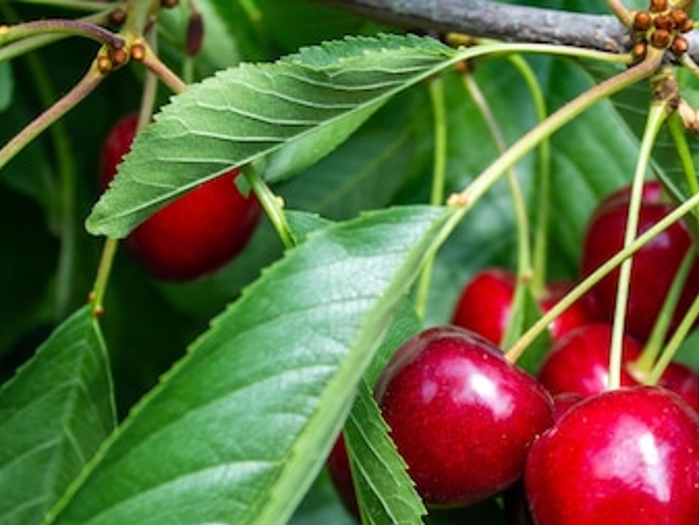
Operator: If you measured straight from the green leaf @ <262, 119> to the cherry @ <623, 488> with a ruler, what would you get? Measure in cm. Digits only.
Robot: 6.2
